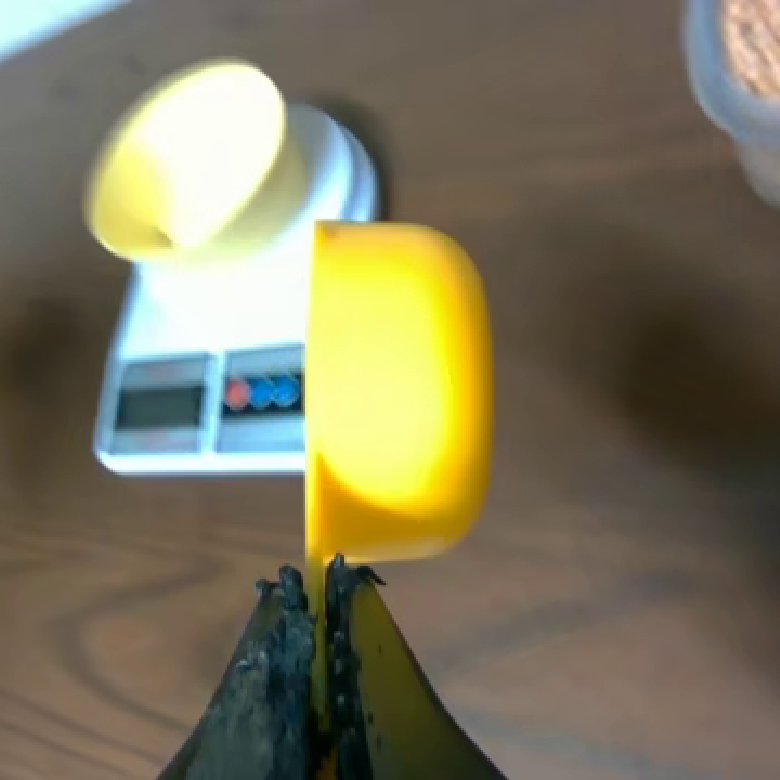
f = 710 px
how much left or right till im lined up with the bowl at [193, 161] Left 62mm
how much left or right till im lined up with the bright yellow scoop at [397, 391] Right 14mm
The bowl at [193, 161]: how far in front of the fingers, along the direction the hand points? 349mm
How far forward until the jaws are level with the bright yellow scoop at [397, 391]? 21mm
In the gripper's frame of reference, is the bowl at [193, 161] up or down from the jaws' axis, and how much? Up 21mm
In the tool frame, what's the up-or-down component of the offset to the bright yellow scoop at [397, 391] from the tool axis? Up 28mm
